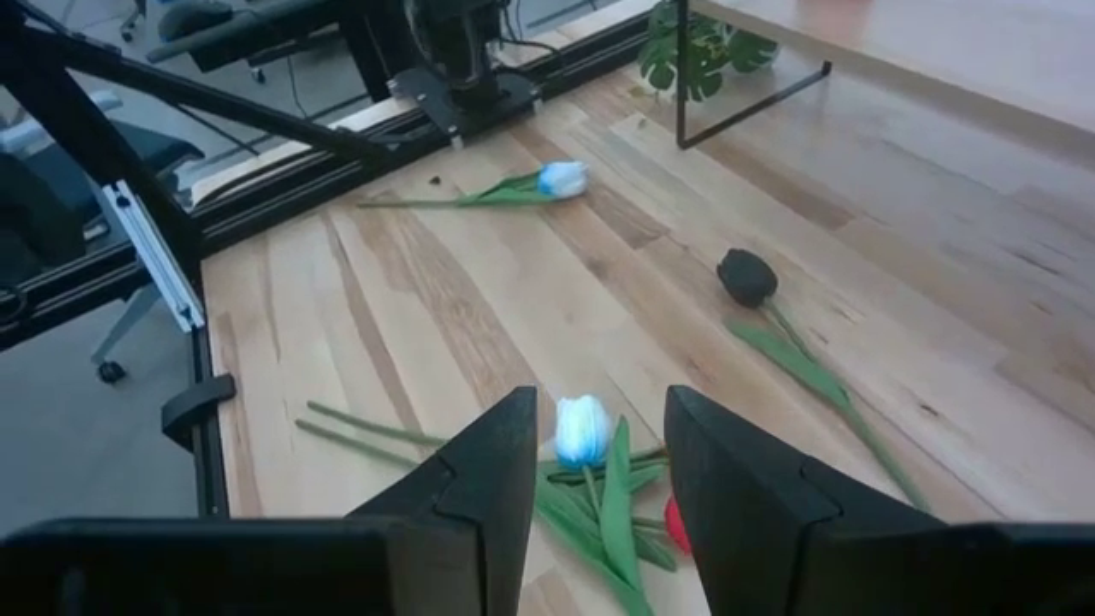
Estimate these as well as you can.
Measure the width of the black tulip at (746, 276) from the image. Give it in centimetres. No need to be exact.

Approx. 4 centimetres

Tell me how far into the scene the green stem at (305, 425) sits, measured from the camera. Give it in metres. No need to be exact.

Approx. 0.42 metres

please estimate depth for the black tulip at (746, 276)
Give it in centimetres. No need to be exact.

Approx. 40 centimetres

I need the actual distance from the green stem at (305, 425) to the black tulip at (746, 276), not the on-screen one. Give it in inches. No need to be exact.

Approx. 14 inches

